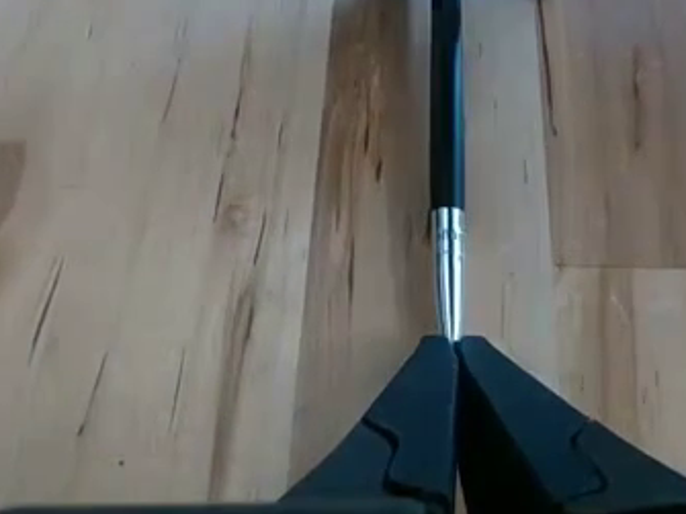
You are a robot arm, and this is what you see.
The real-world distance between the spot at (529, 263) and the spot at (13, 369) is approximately 78 mm.
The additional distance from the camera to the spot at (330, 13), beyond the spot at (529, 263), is 23 mm.
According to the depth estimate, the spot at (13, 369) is 101 mm from the camera.
